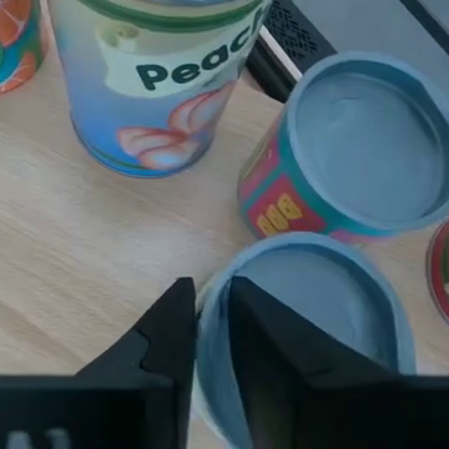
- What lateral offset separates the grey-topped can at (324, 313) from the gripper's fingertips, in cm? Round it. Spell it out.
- right by three centimetres
